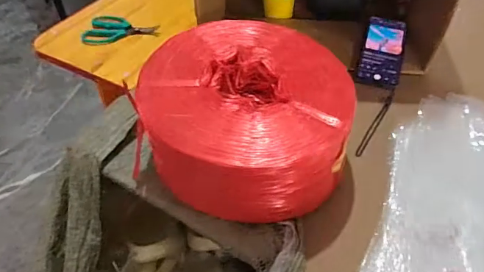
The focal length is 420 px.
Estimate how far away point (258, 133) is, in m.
0.506
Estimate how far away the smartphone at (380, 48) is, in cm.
75.5
